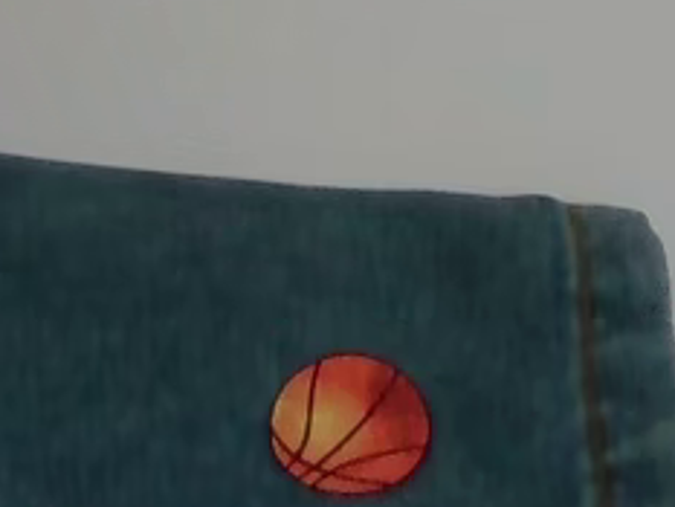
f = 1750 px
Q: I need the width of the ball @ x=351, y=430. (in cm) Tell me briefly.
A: The ball @ x=351, y=430 has a width of 2.6 cm.
